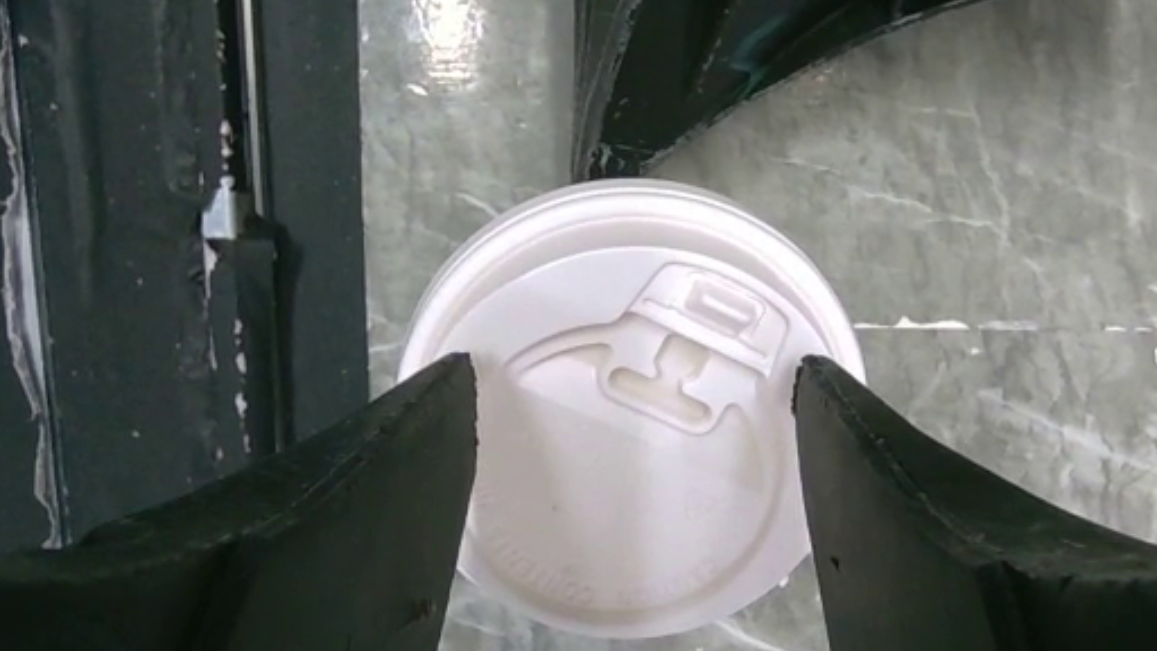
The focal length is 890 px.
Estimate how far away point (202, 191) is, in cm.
27.4
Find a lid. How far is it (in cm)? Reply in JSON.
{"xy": [636, 322], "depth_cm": 15.3}
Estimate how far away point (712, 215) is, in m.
0.151
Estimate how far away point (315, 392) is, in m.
0.285
